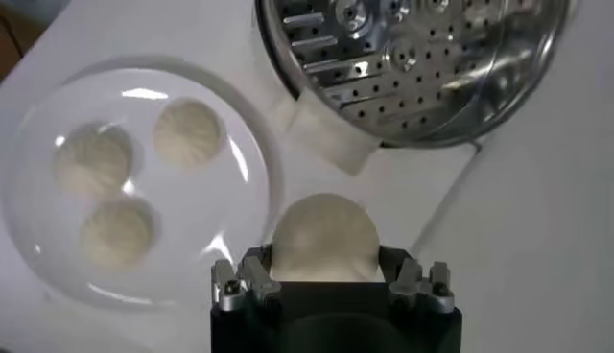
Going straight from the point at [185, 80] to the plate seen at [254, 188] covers 175 millimeters.
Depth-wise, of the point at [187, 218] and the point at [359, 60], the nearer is the point at [359, 60].
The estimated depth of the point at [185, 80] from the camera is 411 millimeters.
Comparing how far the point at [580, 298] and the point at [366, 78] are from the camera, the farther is the point at [580, 298].
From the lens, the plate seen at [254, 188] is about 470 millimeters away.
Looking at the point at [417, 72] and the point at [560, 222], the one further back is the point at [560, 222].
